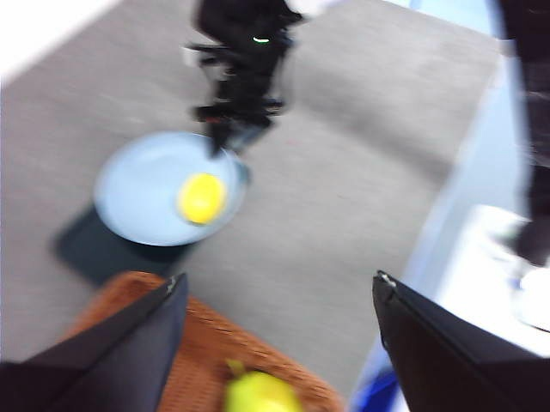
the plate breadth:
23.7 cm.
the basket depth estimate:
46.0 cm.
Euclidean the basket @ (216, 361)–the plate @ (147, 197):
26.8 cm.
